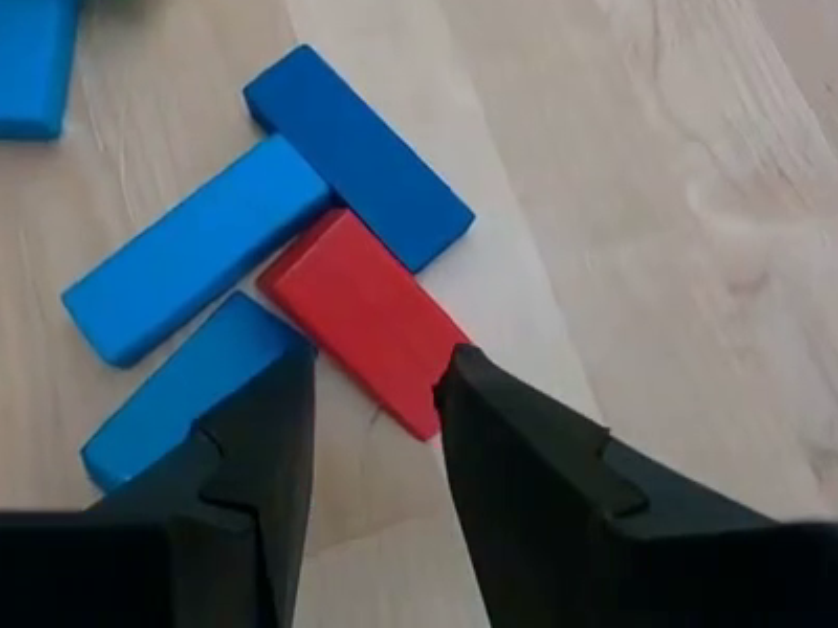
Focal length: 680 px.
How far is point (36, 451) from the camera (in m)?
0.184
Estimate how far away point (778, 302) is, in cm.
18.8
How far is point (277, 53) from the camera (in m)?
0.212
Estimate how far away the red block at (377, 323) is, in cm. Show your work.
True size ≈ 2.8 cm
Edges: (340, 361), (417, 284)
Size in the image = √((417 − 340)² + (361 − 284)²) = 109 px
Depth = focal length × true size ÷ size in the image = 680 × 2.8 ÷ 109 = 17.5 cm
